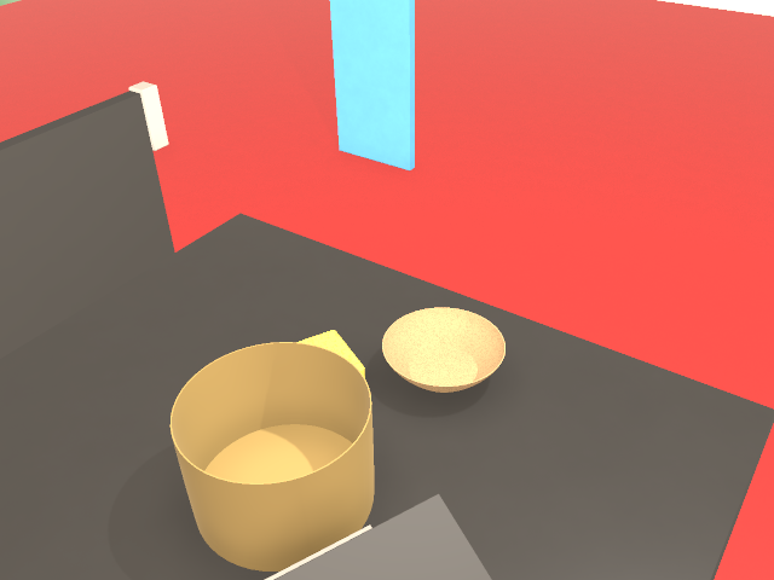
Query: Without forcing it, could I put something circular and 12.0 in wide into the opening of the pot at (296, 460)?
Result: No
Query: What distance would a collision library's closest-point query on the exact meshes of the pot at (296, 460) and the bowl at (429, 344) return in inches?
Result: 2.5 in
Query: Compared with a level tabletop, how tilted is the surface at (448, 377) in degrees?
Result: 0°
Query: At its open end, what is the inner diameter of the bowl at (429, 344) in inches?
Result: 4.3 in
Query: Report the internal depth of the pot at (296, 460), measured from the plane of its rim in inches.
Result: 3.6 in
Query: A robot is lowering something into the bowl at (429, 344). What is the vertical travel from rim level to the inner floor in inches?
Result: 1.1 in
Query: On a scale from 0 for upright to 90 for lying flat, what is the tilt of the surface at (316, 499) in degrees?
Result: 0°
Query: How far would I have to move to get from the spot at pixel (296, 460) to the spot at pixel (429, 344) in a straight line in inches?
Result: 7.2 in
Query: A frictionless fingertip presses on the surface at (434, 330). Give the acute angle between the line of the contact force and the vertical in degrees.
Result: 48°
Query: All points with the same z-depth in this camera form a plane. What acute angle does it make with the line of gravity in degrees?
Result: 36°
